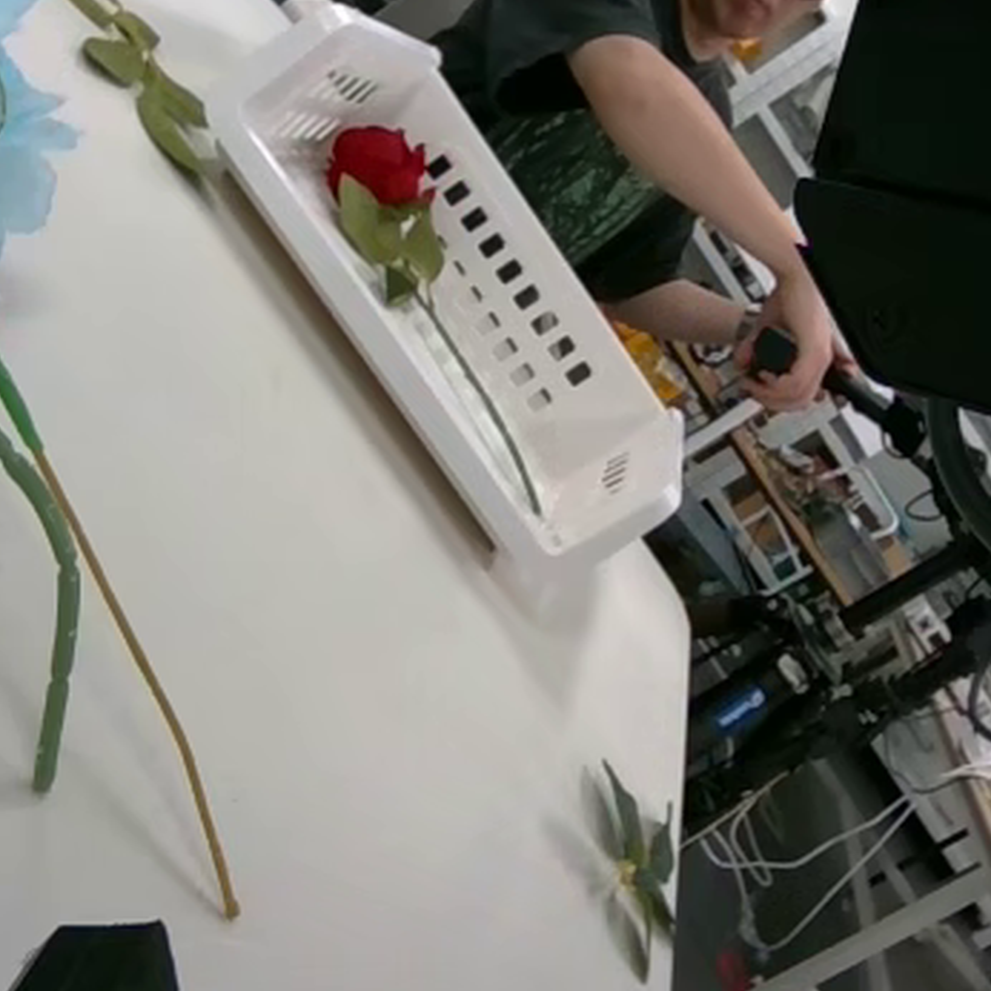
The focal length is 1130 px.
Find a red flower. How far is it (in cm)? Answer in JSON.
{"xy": [379, 158], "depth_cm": 79.3}
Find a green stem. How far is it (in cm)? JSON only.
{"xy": [70, 579], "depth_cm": 31.2}
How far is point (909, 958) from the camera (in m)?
3.984
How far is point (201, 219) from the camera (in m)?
0.616
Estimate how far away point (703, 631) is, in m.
1.342
